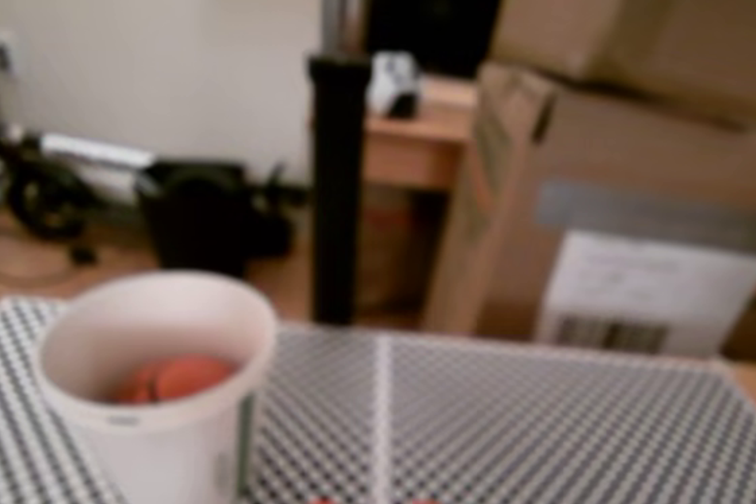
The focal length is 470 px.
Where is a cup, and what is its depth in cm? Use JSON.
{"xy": [177, 457], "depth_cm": 17.7}
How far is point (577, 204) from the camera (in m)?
0.427
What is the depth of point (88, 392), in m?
0.204
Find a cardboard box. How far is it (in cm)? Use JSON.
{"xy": [718, 38], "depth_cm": 35.6}
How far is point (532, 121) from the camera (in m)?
0.406
